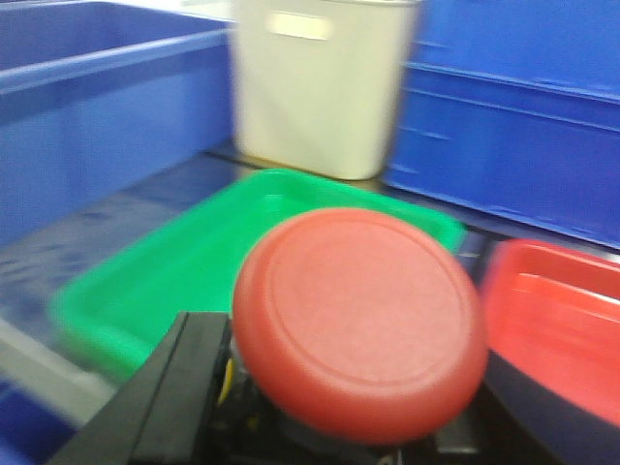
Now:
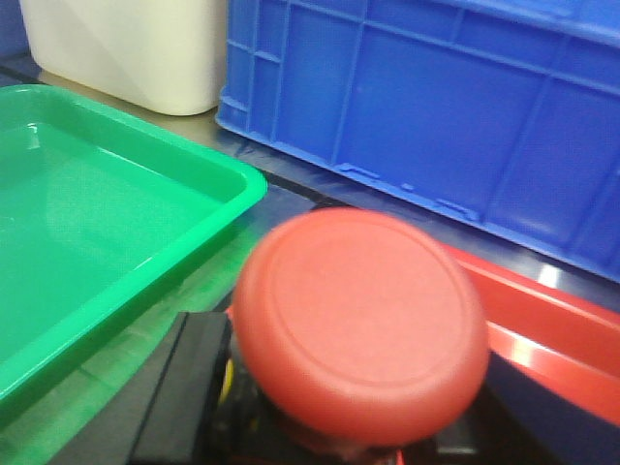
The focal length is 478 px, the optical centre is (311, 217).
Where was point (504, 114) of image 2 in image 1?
out of view
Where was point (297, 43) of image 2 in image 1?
[458, 126]
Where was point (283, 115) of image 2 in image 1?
[442, 174]
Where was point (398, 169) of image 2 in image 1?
[537, 206]
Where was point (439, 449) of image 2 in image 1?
on the gripper
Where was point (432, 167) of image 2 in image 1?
[565, 203]
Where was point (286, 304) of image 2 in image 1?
moved
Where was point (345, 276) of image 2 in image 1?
moved
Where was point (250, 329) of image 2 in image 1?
on the gripper
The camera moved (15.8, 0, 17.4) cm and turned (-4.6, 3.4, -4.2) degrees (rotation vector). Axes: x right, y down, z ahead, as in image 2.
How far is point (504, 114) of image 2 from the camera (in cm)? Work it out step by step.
Same point in image 1: out of view, so can't triangulate
Depth ≈ 33.4 cm
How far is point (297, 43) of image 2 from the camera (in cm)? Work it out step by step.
Same point in image 1: (458, 126)
Lens distortion: small
Without the rotation = (458, 126) rotated by (4.6, -3.4, 4.2) degrees = (437, 98)
Shift in x = 437 − 297 = 140 px
Pixels from centre = 437 − 311 = 126 px
Depth = (focal length × move right − pixels from centre × move ahead) / shift = (478 × 15.8 − 126 × 17.4) / 140 = (7552.4 − 2192.4) / 140 = 5360 / 140 = 38.3 cm
